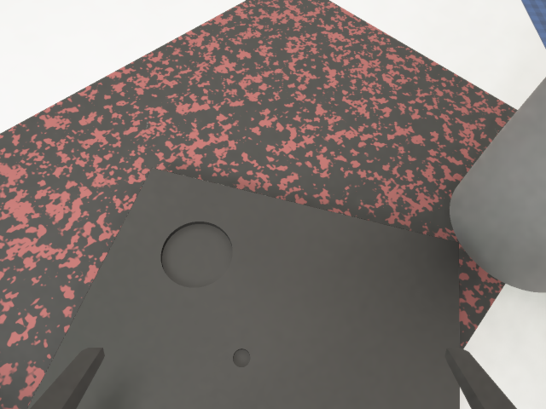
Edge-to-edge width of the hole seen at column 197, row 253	4.4 cm
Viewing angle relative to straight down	30 degrees
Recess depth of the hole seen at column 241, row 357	0.3 cm
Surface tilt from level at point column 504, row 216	88 degrees
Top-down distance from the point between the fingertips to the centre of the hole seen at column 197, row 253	8.0 cm
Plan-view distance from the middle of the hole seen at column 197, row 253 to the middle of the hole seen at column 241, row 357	6.7 cm
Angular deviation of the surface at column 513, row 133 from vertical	2 degrees
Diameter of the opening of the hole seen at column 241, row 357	0.9 cm
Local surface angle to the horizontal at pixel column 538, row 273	87 degrees
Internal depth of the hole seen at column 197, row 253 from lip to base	0.4 cm
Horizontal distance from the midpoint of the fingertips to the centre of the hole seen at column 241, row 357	1.5 cm
